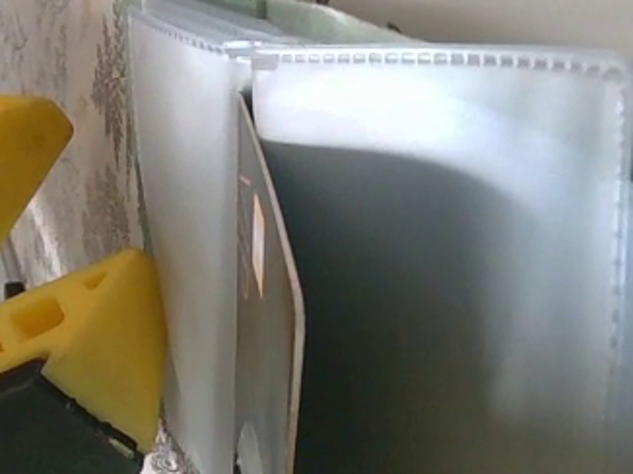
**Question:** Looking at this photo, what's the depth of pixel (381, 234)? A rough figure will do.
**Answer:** around 3 inches

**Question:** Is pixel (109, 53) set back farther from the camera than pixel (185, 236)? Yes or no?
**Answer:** yes

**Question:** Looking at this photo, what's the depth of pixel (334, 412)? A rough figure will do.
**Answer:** around 4 inches

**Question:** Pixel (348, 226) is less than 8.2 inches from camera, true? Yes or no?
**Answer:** yes

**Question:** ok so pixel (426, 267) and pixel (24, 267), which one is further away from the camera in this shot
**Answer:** pixel (24, 267)

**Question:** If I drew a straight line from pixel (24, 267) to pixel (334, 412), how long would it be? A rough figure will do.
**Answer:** around 15 inches

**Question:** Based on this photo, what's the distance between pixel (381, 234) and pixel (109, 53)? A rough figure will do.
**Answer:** around 6 inches

